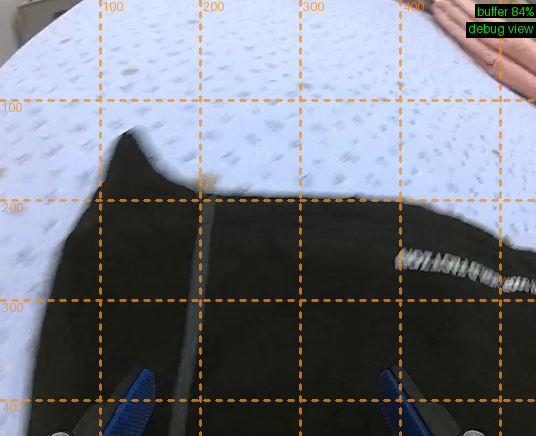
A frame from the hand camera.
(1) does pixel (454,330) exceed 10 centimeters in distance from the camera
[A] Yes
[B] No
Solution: [A]
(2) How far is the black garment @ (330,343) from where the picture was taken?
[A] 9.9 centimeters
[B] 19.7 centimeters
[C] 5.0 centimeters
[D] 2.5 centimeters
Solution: [B]
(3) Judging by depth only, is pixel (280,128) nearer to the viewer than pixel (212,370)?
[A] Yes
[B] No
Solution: [B]
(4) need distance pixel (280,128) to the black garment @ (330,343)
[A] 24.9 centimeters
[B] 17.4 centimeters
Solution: [A]
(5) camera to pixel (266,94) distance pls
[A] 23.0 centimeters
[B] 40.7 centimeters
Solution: [B]
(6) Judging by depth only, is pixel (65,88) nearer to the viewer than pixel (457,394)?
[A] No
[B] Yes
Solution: [A]
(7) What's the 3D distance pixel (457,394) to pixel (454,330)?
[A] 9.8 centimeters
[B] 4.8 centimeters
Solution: [B]
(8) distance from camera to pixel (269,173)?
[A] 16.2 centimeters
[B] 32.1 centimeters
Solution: [B]
